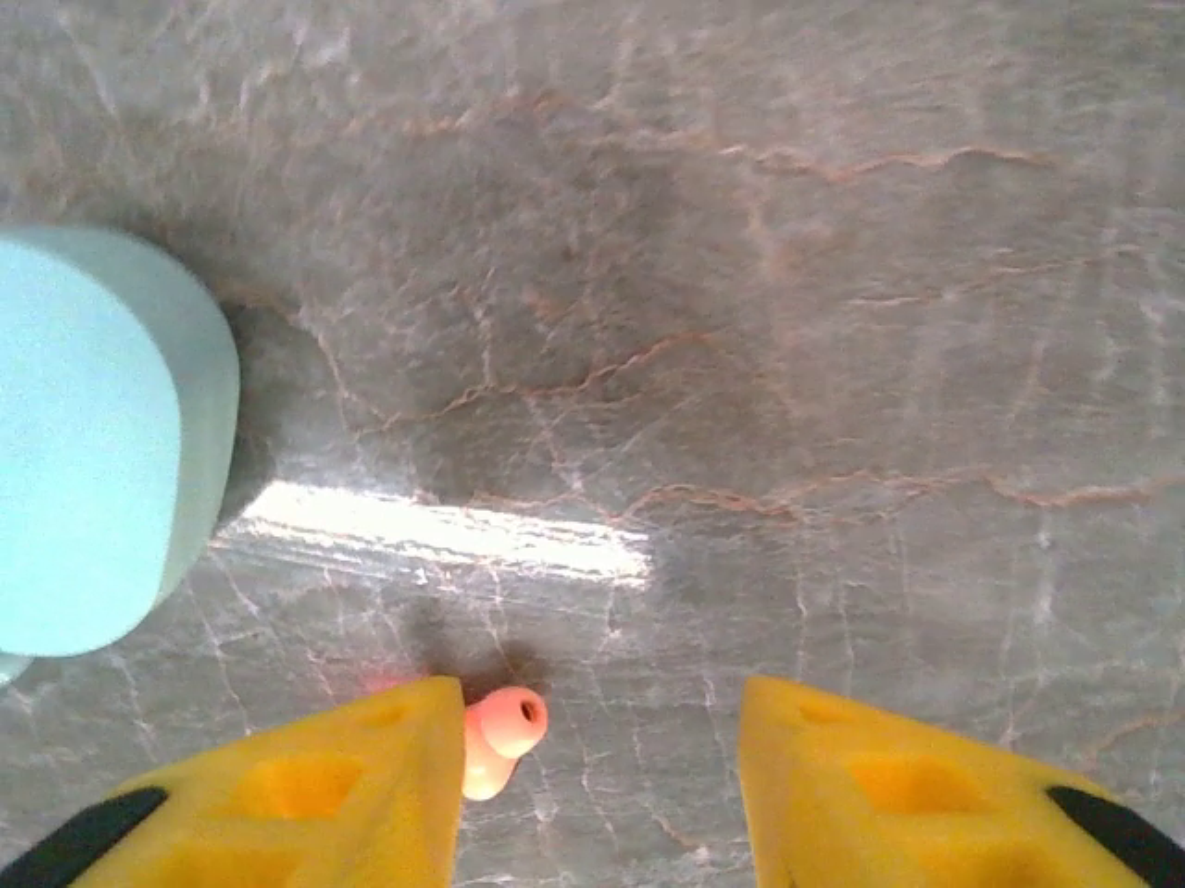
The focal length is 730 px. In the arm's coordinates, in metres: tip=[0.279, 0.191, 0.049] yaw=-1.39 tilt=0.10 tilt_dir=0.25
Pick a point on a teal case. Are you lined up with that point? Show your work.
Teal case: at (93, 463)
Spot straight below the gripper: (603, 569)
Error right in the image ≈ -0.064 m
Error up in the image ≈ 0.031 m
Image right, in the arm's axes = (cos(yaw), sin(yaw)) = (cos(-1.39), sin(-1.39)) = (0.180, -0.984)
Image up, in the arm's axes = (-sin(yaw), cos(yaw)) = (0.984, 0.180)
Move = error right × image right + error up × image up = -0.064 × (0.180, -0.984) + 0.031 × (0.984, 0.180) = (0.019, 0.069) m
New position = tip + move = (0.279, 0.191) + (0.019, 0.069) = (0.298, 0.260) m
Distance to move = √(0.019² + 0.069²) = 0.072 m
Lined up (within 0.02 m)? 0.072 ≥ 0.02, so no
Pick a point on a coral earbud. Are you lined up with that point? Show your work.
Coral earbud: at (495, 727)
Spot straight below the gripper: (603, 569)
Error right in the image ≈ -0.019 m
Error up in the image ≈ -0.025 m
Image right, in the arm's axes = (cos(yaw), sin(yaw)) = (cos(-1.39), sin(-1.39)) = (0.180, -0.984)
Image up, in the arm's axes = (-sin(yaw), cos(yaw)) = (0.984, 0.180)
Move = error right × image right + error up × image up = -0.019 × (0.180, -0.984) + (-0.025) × (0.984, 0.180) = (-0.028, 0.014) m
New position = tip + move = (0.279, 0.191) + (-0.028, 0.014) = (0.251, 0.205) m
Distance to move = √((-0.028)² + 0.014²) = 0.031 m
Lined up (within 0.02 m)? 0.031 ≥ 0.02, so no
